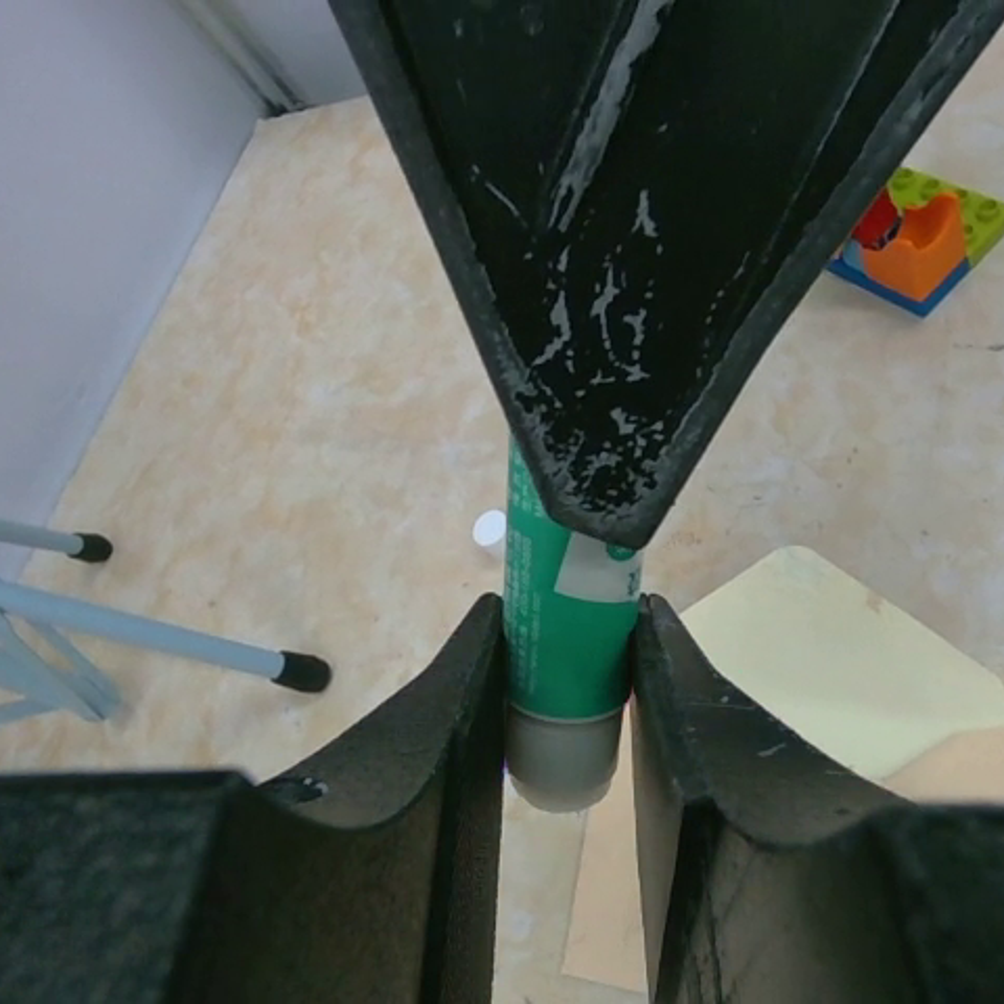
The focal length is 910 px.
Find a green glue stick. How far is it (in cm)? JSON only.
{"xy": [567, 574], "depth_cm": 11.7}
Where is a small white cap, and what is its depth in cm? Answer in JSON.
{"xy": [561, 758], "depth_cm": 12.8}
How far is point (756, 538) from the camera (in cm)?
40.1
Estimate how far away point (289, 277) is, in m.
0.666
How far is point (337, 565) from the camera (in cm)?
50.6
